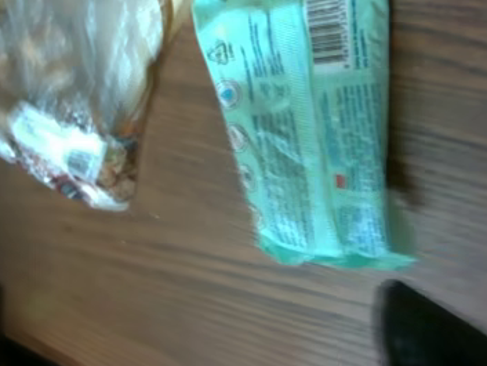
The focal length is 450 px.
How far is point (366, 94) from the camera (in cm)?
16.3
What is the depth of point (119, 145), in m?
0.24
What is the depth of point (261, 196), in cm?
19.5
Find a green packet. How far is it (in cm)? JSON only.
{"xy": [294, 33], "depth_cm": 17.1}
